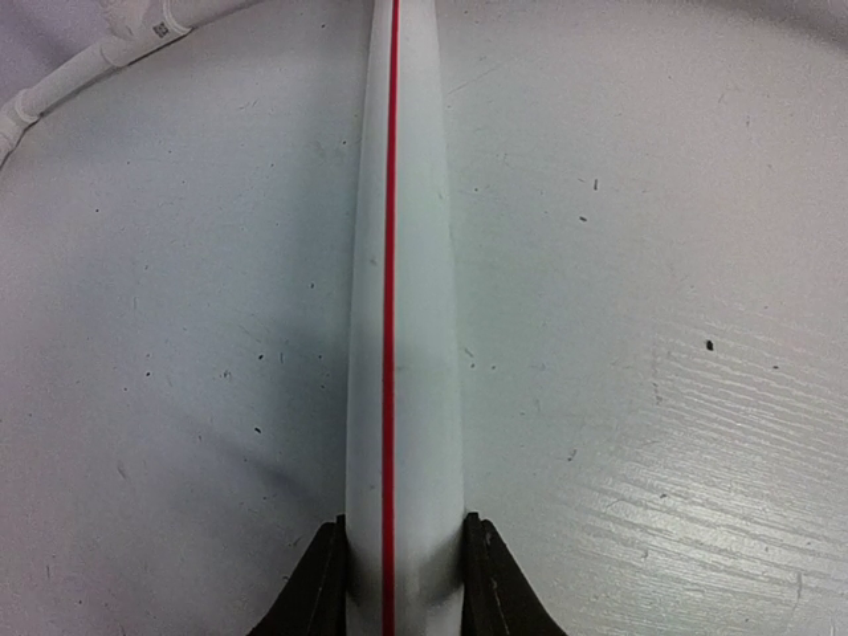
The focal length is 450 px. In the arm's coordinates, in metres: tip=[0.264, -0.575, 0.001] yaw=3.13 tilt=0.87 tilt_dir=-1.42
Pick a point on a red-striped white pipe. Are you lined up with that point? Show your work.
Red-striped white pipe: at (404, 433)
Going straight down, the gripper lands at: (414, 538)
Offset right in the image ~ -0.001 m
Offset up in the image ~ 0.024 m
Image right, in the arm's axes = (cos(yaw), sin(yaw)) = (cos(3.13), sin(3.13)) = (-1.000, 0.012)
Image up, in the arm's axes = (-sin(yaw), cos(yaw)) = (-0.012, -1.000)
Move = offset right * image right + offset up * image up = -0.001 * (-1.000, 0.012) + 0.024 * (-0.012, -1.000) = (0.001, -0.024) m
New position = tip + move = (0.264, -0.575) + (0.001, -0.024) = (0.265, -0.599) m
Length of the move = sqrt(0.001**2 + (-0.024)**2) = 0.024 m
Lined up (within 0.02 m)? 0.024 >= 0.02, so no
